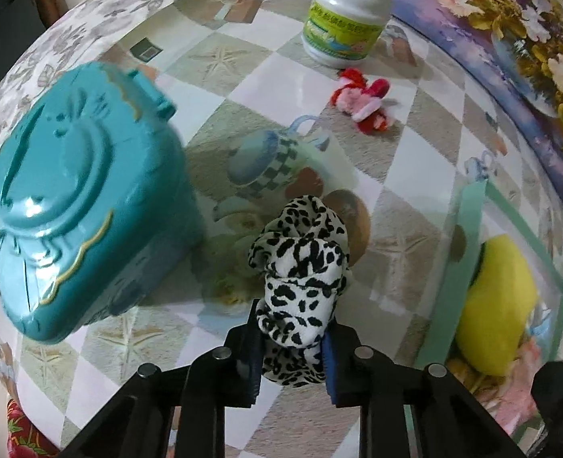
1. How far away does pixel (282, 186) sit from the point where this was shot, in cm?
14.3 cm
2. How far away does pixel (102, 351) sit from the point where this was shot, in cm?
10.7 cm
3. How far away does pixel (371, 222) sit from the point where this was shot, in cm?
14.8 cm
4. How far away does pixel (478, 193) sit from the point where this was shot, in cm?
13.5 cm
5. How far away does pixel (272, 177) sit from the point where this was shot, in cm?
14.4 cm
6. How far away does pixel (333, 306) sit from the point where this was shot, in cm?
9.3 cm
